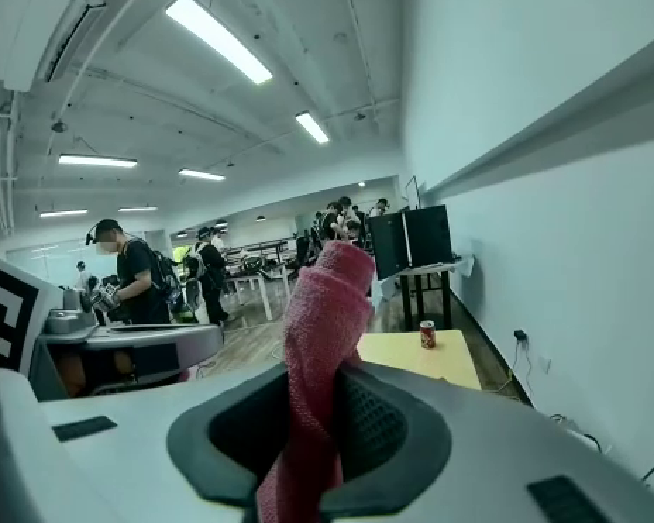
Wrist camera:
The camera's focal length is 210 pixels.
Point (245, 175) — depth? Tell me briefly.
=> The estimated depth of point (245, 175) from the camera is 4.735 m.
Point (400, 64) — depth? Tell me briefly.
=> The estimated depth of point (400, 64) from the camera is 2.055 m.
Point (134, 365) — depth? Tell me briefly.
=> The estimated depth of point (134, 365) from the camera is 0.104 m.
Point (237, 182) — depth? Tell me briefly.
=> The estimated depth of point (237, 182) from the camera is 4.748 m.
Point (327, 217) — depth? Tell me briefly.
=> The estimated depth of point (327, 217) from the camera is 2.707 m.
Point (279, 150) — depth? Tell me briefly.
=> The estimated depth of point (279, 150) from the camera is 4.630 m.
